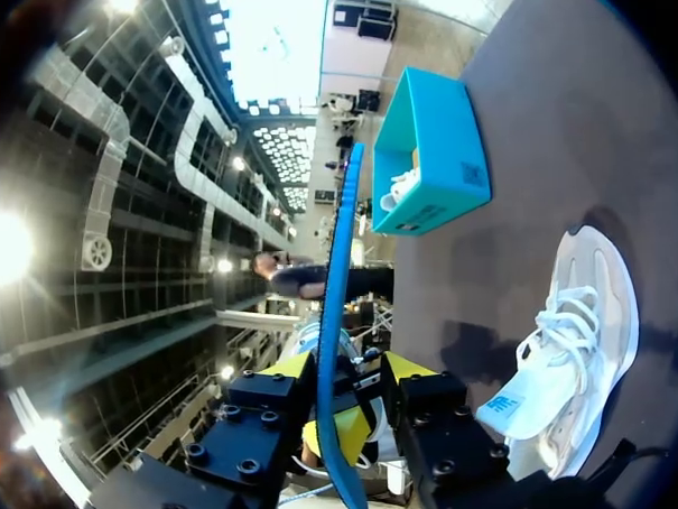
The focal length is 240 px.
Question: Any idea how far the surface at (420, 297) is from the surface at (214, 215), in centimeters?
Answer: Best guess: 631 centimeters.

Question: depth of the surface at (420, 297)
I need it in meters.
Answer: It's roughly 0.64 meters from the lens.

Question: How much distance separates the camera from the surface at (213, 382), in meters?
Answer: The camera is 5.40 meters from the surface at (213, 382).

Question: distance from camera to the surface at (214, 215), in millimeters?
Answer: Close to 5695 millimeters.

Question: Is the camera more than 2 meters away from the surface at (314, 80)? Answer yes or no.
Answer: no

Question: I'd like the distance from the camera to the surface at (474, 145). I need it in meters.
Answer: Roughly 0.35 meters from the viewpoint.

